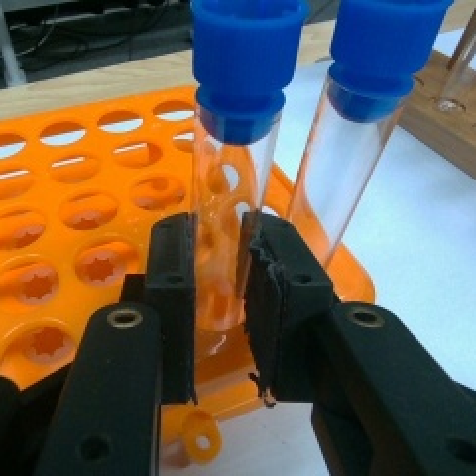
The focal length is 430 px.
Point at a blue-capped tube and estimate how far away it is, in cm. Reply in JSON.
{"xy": [387, 28], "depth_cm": 6.3}
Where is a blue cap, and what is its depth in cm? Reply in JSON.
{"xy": [246, 30], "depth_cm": 5.0}
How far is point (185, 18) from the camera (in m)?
1.917
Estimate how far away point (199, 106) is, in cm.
6.0
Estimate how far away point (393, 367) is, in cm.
5.9
